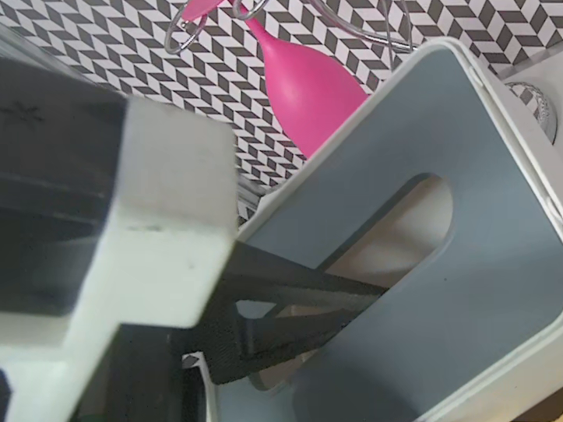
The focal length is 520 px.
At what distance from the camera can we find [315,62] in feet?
1.606

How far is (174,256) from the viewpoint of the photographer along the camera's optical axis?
0.344 ft

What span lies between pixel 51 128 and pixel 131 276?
1.08 inches

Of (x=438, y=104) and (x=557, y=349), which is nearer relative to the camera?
(x=557, y=349)

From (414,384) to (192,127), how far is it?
0.114 meters

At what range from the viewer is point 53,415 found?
5.18 inches

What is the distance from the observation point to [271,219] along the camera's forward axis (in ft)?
0.878

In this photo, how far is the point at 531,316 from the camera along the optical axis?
0.149m

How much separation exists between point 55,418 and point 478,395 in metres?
0.113

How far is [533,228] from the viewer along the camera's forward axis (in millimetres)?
154

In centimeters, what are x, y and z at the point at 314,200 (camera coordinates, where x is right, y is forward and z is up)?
(1.8, 24.4, 0.5)

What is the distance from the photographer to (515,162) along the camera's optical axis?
0.535ft

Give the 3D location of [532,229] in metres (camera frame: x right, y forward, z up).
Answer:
(0.080, 0.154, -0.006)

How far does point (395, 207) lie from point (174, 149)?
0.393ft

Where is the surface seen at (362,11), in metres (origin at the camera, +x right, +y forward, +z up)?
(0.102, 0.629, 0.230)

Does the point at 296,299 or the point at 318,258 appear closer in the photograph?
the point at 296,299

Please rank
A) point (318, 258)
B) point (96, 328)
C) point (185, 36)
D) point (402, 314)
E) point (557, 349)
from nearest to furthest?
point (96, 328), point (557, 349), point (402, 314), point (318, 258), point (185, 36)

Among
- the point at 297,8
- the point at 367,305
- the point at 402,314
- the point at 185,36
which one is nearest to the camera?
the point at 402,314

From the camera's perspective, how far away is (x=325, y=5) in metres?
0.640

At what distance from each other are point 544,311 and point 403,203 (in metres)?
0.076

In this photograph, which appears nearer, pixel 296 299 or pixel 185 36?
pixel 296 299

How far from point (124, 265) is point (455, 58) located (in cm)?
14.5

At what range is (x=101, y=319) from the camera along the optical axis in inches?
4.40
